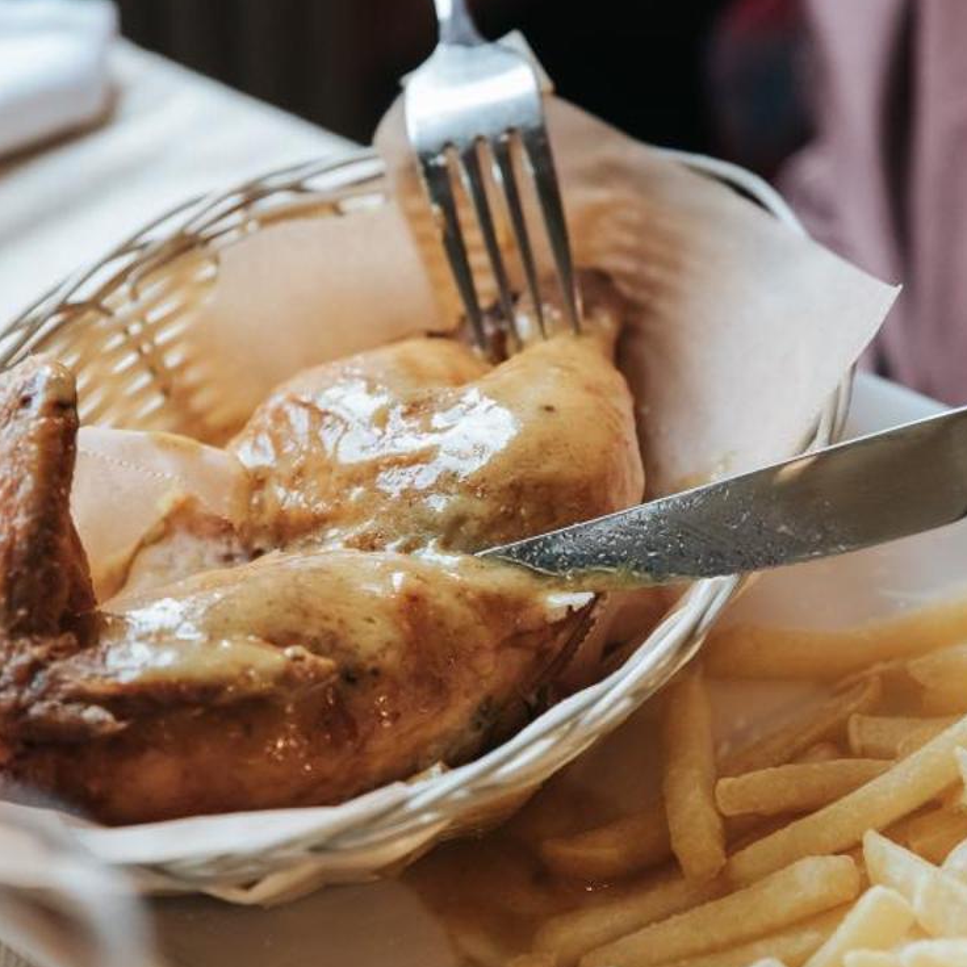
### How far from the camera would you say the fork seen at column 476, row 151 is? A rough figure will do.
93 cm.

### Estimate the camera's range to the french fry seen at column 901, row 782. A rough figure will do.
80 cm.

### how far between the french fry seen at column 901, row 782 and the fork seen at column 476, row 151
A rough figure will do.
21 cm.

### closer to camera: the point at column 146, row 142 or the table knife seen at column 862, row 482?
The table knife seen at column 862, row 482.

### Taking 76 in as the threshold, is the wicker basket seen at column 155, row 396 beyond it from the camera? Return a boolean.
False

